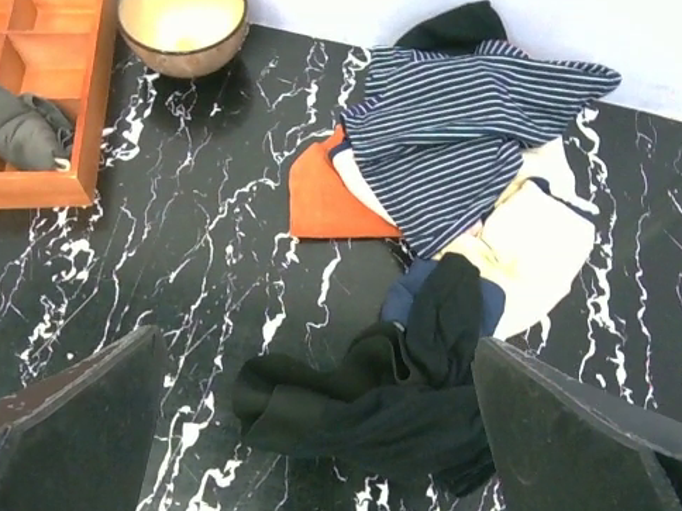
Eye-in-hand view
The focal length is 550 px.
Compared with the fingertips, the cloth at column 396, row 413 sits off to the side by 5.7 cm to the right.
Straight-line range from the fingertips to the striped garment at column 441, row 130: 37.2 cm.
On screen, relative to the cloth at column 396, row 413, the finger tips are higher.
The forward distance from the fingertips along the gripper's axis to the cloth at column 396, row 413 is 9.7 cm.
